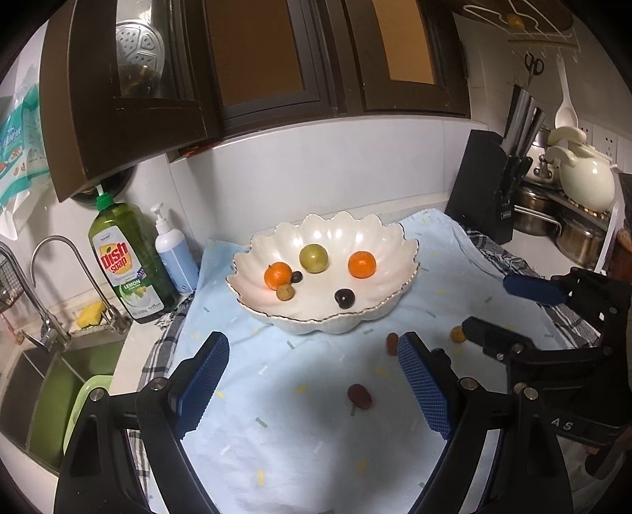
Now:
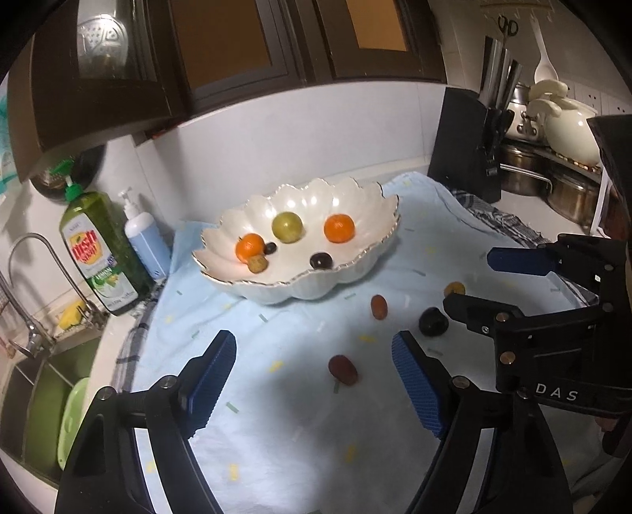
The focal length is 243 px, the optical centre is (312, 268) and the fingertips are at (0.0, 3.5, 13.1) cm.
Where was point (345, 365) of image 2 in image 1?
[361, 393]
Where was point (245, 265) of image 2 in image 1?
[274, 292]
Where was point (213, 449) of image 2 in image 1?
[242, 457]
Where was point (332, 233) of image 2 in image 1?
[355, 269]
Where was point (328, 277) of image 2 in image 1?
[354, 318]
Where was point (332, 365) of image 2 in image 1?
[351, 392]
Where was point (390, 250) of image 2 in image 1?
[406, 291]
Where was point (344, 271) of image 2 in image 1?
[368, 313]
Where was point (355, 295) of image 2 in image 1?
[373, 331]
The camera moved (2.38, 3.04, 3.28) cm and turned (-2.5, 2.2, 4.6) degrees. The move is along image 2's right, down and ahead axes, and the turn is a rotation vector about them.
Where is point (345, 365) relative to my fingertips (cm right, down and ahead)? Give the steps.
Match in image 1: (361, 393)
Lens distortion: too large to triangulate
Depth ≈ 19.7 cm
Right of the camera ≈ 2.8 cm
Down from the camera ≈ 8.4 cm
Offset = (right, down, depth) - fingertips = (2.8, 8.4, 19.7) - (0.0, 3.5, 13.1) = (2.8, 4.9, 6.6) cm
Between the fingers? no
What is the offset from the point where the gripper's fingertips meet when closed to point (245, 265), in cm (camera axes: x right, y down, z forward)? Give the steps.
Match in image 1: (274, 292)
Lens distortion: small
Without the rotation = (274, 292) rotated by (2.5, -2.2, -4.6) degrees = (266, 285)
Disparity in x = 266 - 245 = 21 px
Pixels from centre = 266 - 312 = -46 px
Depth = (focal length * move right - pixels from centre * move ahead) / disparity = (243 * 2.38 - (-46) * 3.28) / 21 = (578.34 - (-150.88)) / 21 = 729.22 / 21 = 34.7 cm
Right of the camera ≈ -9.8 cm
Down from the camera ≈ -0.4 cm
Offset = (right, down, depth) - fingertips = (-9.8, -0.4, 34.7) - (0.0, 3.5, 13.1) = (-9.8, -3.9, 21.6) cm
Between the fingers? no
